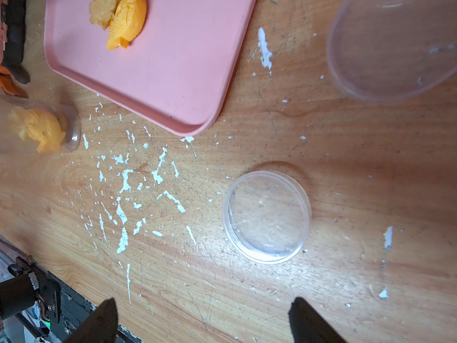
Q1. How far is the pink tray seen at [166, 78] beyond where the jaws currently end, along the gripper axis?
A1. roughly 16.7 cm

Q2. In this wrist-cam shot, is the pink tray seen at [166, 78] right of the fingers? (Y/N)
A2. N

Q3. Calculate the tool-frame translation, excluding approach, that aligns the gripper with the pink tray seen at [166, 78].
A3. left: 3.8 cm and up: 7.9 cm

